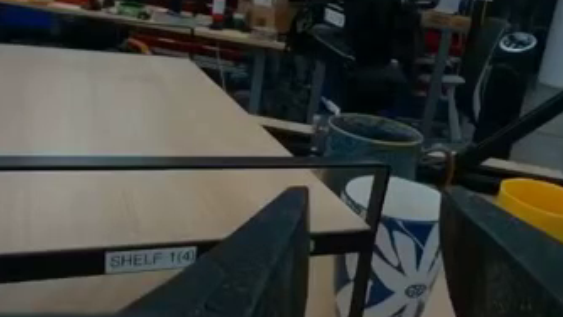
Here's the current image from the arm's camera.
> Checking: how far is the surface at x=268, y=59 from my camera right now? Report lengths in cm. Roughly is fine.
around 344 cm
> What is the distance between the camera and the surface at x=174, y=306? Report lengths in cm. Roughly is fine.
around 6 cm
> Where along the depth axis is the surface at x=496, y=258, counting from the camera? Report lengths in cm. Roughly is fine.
around 8 cm
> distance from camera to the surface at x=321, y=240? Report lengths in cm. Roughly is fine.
around 25 cm
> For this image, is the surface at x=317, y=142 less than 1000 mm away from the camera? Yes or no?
yes
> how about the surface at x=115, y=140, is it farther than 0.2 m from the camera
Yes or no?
yes
